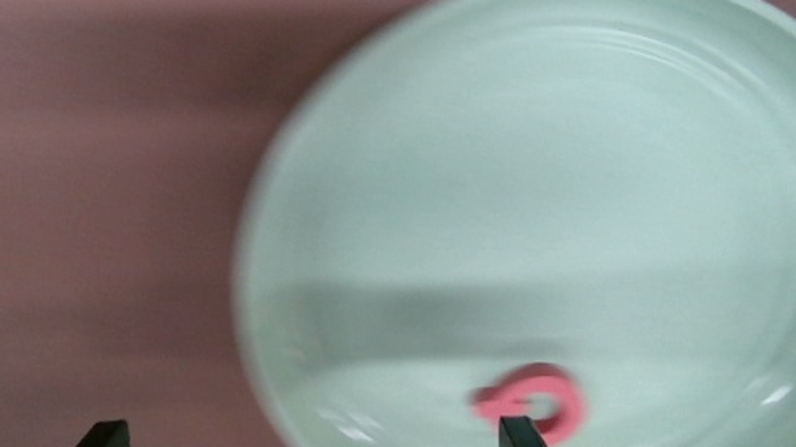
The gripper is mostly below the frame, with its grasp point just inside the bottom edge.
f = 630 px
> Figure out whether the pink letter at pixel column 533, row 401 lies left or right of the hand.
Right, as far as I can tell.
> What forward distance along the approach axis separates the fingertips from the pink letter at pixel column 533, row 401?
About 0.054 metres, forward only.
